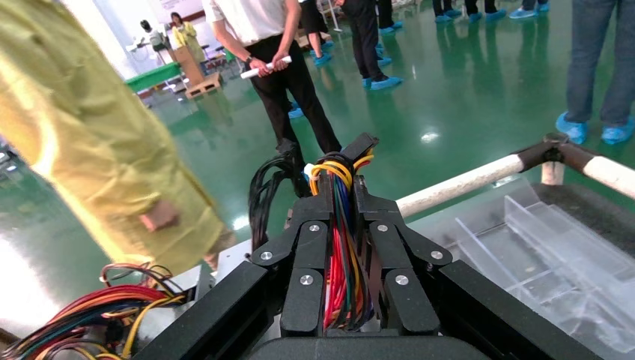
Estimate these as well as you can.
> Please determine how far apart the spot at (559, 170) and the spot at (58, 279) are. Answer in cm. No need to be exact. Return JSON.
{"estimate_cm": 300}
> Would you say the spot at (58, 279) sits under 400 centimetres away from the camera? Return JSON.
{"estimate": true}
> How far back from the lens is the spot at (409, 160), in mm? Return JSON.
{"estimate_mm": 2222}
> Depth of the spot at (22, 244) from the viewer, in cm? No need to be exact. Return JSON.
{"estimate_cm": 299}
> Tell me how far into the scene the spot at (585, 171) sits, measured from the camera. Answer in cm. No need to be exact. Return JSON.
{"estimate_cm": 42}
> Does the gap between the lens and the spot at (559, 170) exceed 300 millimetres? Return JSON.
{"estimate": true}
